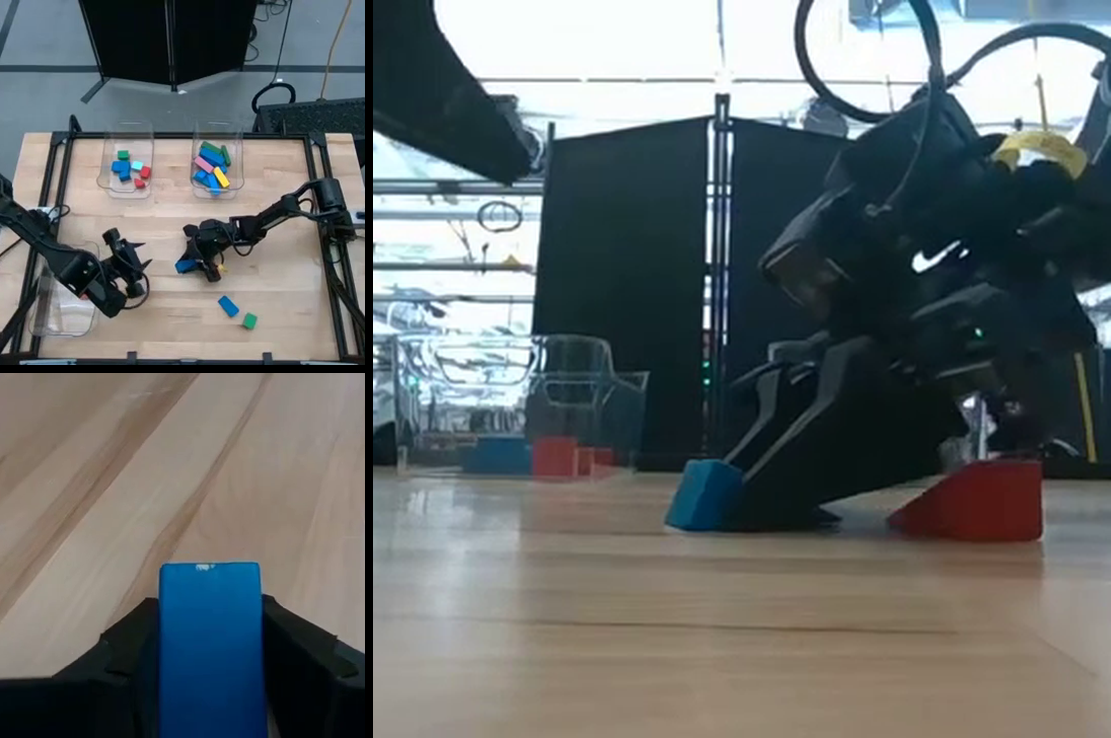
the point at (x=182, y=688) range from camera (mm) = 86
distance camera to the blue block located at (x=210, y=626) (mm) = 90
3D dist the point at (x=13, y=551) to the point at (x=333, y=656) (mm) = 121
Euclidean distance the blue block located at (x=210, y=626) to the point at (x=182, y=688) (mm) = 18
distance from the point at (x=304, y=599) to the point at (x=302, y=555) (mm) = 18
the point at (x=13, y=551) depth (mm) = 132
estimated depth of the point at (x=302, y=555) (mm) = 120
